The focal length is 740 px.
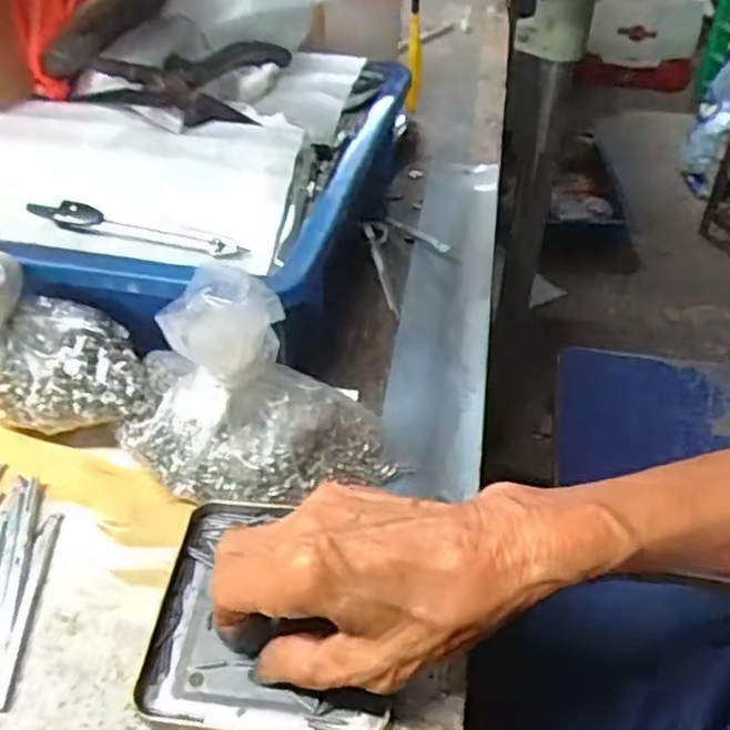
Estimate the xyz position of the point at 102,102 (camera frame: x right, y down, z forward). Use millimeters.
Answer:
(-145, -145, 410)

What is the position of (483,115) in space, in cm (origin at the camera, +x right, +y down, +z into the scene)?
(10.6, -22.4, 66.4)

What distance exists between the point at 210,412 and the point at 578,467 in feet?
2.68

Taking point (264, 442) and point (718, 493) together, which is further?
point (264, 442)

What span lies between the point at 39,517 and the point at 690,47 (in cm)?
246.1

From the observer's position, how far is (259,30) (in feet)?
1.54

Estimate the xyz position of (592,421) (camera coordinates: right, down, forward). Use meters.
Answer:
(0.341, 0.084, 1.104)

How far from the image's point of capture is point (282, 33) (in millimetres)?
477

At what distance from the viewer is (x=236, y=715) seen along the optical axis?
27.9 cm

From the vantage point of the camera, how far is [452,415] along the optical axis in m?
0.38

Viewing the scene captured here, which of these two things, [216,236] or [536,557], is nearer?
[536,557]

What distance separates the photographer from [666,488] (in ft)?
0.92

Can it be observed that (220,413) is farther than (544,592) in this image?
Yes

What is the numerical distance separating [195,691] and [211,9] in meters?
0.39

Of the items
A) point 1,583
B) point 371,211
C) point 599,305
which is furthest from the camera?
point 599,305

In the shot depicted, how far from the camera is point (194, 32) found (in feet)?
1.51

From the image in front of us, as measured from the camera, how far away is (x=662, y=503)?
27.6 centimetres

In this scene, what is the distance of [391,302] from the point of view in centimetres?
47.0

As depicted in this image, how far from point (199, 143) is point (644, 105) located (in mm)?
2389

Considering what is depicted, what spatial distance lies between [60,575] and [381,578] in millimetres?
165

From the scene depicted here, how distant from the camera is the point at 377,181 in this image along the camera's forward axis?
564 mm

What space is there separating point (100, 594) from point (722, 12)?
237.7cm

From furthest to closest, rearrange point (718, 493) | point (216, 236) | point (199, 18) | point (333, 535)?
point (199, 18), point (216, 236), point (718, 493), point (333, 535)
